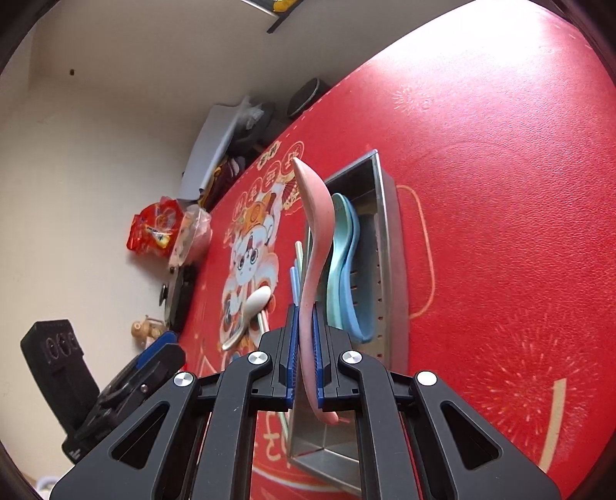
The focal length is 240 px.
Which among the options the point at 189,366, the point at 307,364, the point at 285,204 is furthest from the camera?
the point at 189,366

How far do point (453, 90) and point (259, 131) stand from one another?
0.97 m

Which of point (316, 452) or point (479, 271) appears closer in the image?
point (479, 271)

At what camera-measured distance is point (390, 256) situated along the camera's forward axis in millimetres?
159

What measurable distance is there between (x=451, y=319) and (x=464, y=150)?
0.15 meters

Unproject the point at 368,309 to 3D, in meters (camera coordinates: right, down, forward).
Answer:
(0.057, 0.047, 0.200)

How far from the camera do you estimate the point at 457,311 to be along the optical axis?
0.14m

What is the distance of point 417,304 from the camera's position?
0.17 m

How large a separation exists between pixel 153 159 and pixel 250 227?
977 mm

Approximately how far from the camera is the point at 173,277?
75.4cm

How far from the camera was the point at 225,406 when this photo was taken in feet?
0.18

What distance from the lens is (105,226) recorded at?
0.78m

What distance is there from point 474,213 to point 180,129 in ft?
4.99

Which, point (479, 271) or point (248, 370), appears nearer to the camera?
point (248, 370)

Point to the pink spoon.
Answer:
[313, 231]

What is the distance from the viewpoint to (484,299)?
0.411 ft

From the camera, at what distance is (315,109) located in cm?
42.9

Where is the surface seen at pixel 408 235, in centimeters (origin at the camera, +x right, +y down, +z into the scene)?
(9.0, -1.7, 19.2)
